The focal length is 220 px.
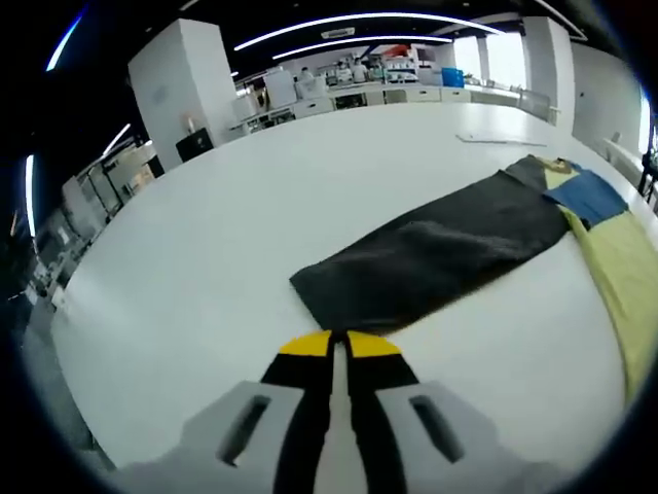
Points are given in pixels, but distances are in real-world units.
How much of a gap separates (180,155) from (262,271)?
2.55 metres

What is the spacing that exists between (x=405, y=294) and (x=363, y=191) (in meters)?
0.17

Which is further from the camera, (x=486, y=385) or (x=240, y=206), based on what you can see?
(x=240, y=206)

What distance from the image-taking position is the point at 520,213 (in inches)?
7.00

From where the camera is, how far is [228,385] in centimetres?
12.6

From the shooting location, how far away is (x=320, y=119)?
0.74 m

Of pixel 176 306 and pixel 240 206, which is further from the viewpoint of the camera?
pixel 240 206

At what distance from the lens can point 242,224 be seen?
0.29m

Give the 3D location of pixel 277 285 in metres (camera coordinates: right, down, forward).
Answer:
(-0.056, 0.037, 0.196)

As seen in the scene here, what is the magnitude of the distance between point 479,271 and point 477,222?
0.06 meters

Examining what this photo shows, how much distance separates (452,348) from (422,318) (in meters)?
0.03

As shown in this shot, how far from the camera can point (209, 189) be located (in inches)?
17.90

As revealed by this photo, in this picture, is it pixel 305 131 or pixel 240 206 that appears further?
pixel 305 131

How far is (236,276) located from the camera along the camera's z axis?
218 millimetres

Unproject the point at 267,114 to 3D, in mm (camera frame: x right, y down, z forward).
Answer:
(-736, -1389, 1938)

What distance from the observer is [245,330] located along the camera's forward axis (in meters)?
0.16

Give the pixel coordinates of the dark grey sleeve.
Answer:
(432, 257)

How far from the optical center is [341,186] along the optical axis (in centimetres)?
30.1
